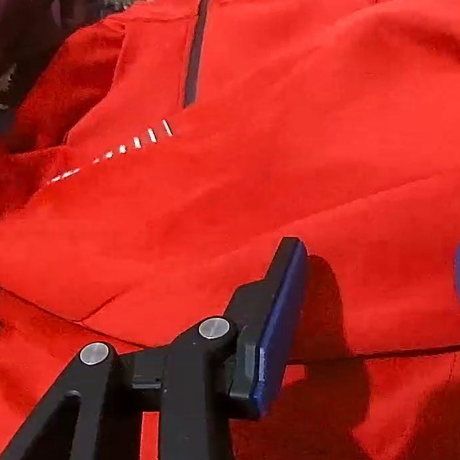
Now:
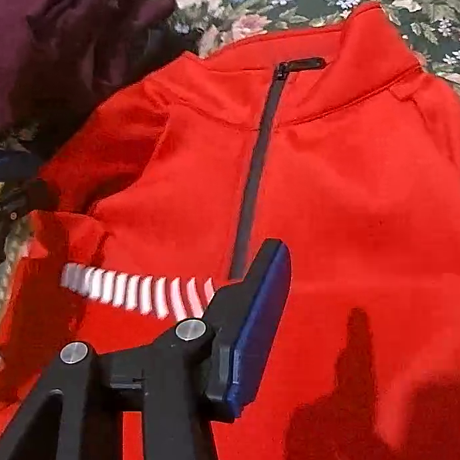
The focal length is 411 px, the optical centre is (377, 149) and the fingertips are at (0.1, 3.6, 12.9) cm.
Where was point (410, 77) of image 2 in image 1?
out of view
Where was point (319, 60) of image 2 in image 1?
out of view
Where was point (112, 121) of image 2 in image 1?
[78, 49]
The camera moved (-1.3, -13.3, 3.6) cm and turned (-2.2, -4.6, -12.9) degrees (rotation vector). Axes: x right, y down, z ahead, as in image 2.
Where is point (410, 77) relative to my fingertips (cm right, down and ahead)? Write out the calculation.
Match in image 1: out of view, so can't triangulate
Estimated depth ≈ 25.2 cm
Right of the camera = (x − centre x) × depth / focal length = (410 − 377) × 25.2 / 411 = 2.0 cm
Down from the camera = (y − centre y) × depth / focal length = (77 − 149) × 25.2 / 411 = -4.4 cm
Offset = (right, down, depth) − fingertips = (2.0, -4.4, 25.2) − (0.1, 3.6, 12.9) = (1.9, -8.0, 12.3) cm
If I closed now, would that point be between the fingertips? no
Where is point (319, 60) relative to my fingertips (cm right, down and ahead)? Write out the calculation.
Match in image 1: out of view, so can't triangulate
Estimated depth ≈ 27.3 cm
Right of the camera ≈ -3.9 cm
Down from the camera ≈ -6.1 cm
Offset = (right, down, depth) − fingertips = (-3.9, -6.1, 27.3) − (0.1, 3.6, 12.9) = (-4.0, -9.7, 14.4) cm
If I closed now, would that point be between the fingertips? no
